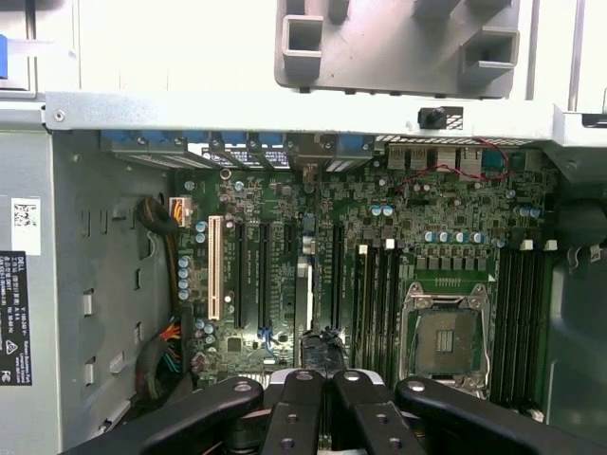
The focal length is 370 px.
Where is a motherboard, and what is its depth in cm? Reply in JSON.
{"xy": [380, 255], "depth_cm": 31.4}
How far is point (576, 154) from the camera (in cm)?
23.8
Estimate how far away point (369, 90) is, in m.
0.33
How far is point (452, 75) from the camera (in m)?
0.32
